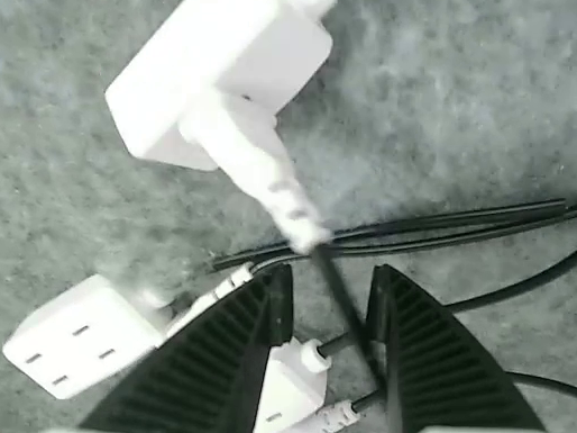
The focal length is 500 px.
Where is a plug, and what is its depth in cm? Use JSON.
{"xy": [90, 331], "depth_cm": 16.4}
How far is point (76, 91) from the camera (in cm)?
14.5
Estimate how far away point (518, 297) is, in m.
0.167
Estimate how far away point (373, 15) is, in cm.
12.8
